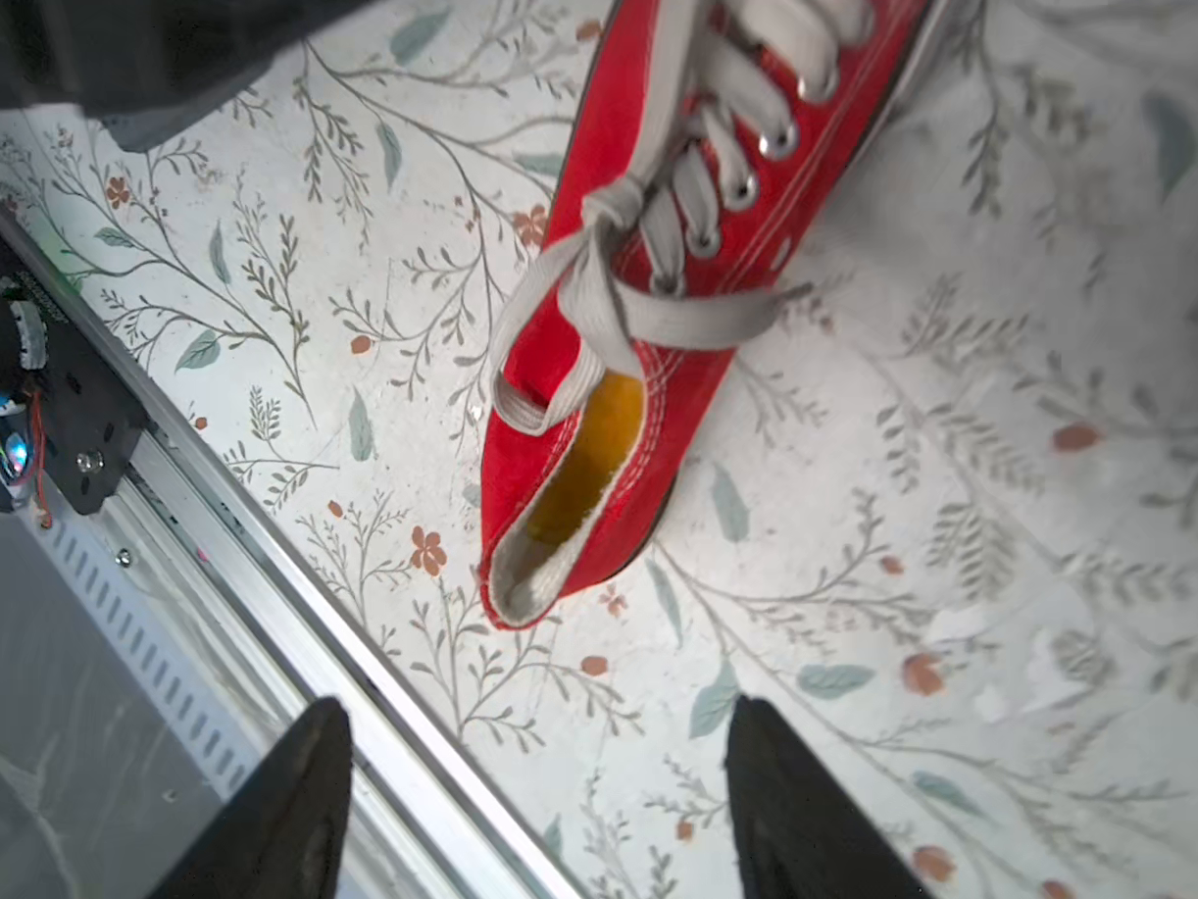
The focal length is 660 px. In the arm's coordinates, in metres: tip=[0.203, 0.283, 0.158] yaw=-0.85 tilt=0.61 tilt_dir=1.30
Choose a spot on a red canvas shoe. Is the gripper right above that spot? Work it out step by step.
Red canvas shoe: pixel (773, 27)
Going straight down, the gripper lands at: (698, 532)
Offset right in the image ≈ 0.029 m
Offset up in the image ≈ 0.124 m
Image right, in the arm's axes = (cos(yaw), sin(yaw)) = (cos(-0.85), sin(-0.85)) = (0.660, -0.751)
Image up, in the arm's axes = (-sin(yaw), cos(yaw)) = (0.751, 0.660)
Move = offset right × image right + offset up × image up = 0.029 × (0.660, -0.751) + 0.124 × (0.751, 0.660) = (0.112, 0.060) m
Goal = tip + move = (0.203, 0.283) + (0.112, 0.060) = (0.315, 0.343) m
Length of the move = √(0.112² + 0.060²) = 0.127 m
Lined up (within 0.02 m)? 0.127 ≥ 0.02, so no
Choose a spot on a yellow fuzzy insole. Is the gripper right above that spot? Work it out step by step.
Yellow fuzzy insole: pixel (610, 416)
Going straight down, the gripper lands at: (698, 532)
Offset right in the image ≈ -0.014 m
Offset up in the image ≈ 0.040 m
Image right, in the arm's axes = (cos(yaw), sin(yaw)) = (cos(-0.85), sin(-0.85)) = (0.660, -0.751)
Image up, in the arm's axes = (-sin(yaw), cos(yaw)) = (0.751, 0.660)
Move = offset right × image right + offset up × image up = -0.014 × (0.660, -0.751) + 0.040 × (0.751, 0.660) = (0.021, 0.037) m
Goal = tip + move = (0.203, 0.283) + (0.021, 0.037) = (0.224, 0.320) m
Length of the move = √(0.021² + 0.037²) = 0.043 m
Lined up (within 0.02 m)? 0.043 ≥ 0.02, so no
